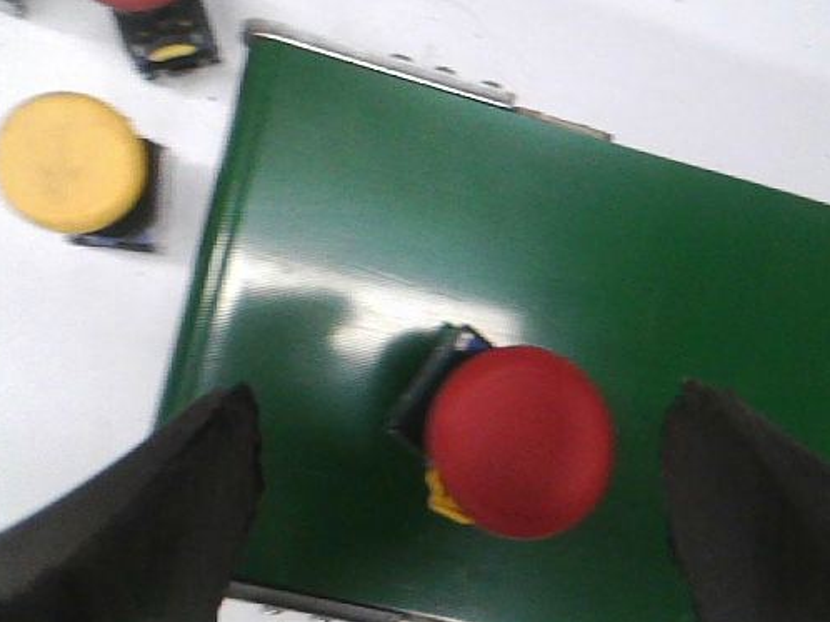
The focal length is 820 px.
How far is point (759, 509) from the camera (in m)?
0.094
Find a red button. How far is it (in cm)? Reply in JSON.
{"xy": [520, 441], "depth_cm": 16.3}
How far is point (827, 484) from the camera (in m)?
0.087
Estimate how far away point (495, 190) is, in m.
0.244
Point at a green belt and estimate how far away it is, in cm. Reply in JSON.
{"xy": [714, 290], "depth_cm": 25.4}
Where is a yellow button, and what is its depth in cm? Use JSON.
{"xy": [69, 164], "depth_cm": 22.0}
